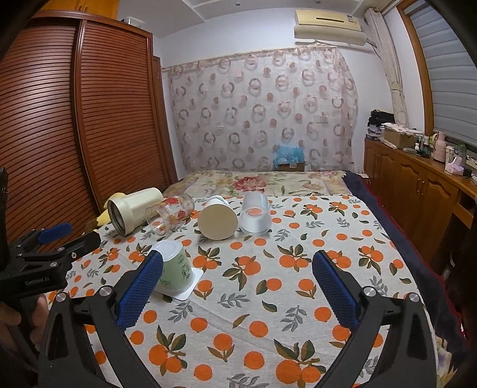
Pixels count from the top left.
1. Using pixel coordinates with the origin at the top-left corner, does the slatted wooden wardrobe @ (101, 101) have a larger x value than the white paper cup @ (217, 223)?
no
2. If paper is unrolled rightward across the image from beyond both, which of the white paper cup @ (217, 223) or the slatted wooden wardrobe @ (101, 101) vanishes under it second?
the white paper cup
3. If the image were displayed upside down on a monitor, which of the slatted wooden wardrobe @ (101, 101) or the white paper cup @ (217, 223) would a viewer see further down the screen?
the slatted wooden wardrobe
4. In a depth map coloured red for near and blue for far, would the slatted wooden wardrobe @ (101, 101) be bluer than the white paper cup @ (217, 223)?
yes
